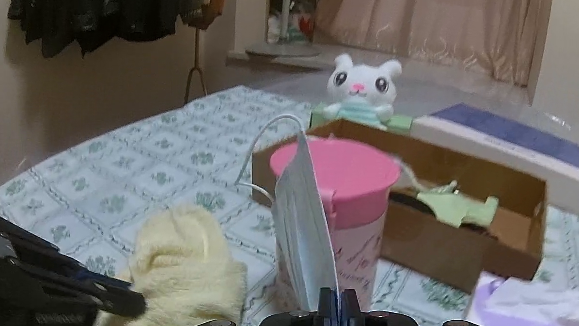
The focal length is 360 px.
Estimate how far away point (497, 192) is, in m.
0.492
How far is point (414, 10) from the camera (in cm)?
191.1
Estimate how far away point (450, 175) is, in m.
0.522
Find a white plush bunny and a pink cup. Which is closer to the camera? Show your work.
White plush bunny: at (362, 92), depth ≈ 60.1 cm
Pink cup: at (356, 175), depth ≈ 24.7 cm
Depths: 24.7 < 60.1
Answer: pink cup
